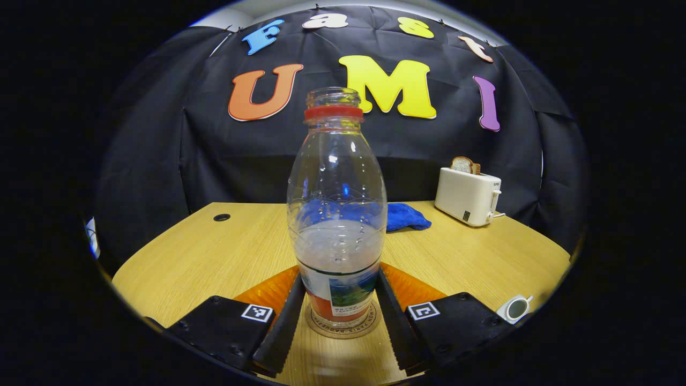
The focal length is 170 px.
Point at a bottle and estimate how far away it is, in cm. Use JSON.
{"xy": [336, 188], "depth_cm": 7.9}
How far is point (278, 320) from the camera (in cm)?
6.0
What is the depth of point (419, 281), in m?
0.097
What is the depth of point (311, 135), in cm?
8.6
